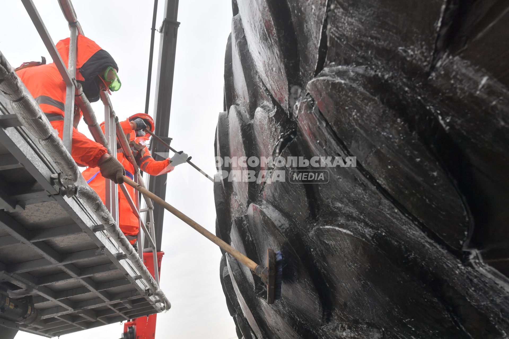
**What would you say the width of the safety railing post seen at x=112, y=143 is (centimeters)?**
3.3

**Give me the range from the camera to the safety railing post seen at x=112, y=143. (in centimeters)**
271.8

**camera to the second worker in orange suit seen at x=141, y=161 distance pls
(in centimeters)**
380.3

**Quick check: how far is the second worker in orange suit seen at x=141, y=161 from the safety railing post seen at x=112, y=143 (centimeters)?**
109.6

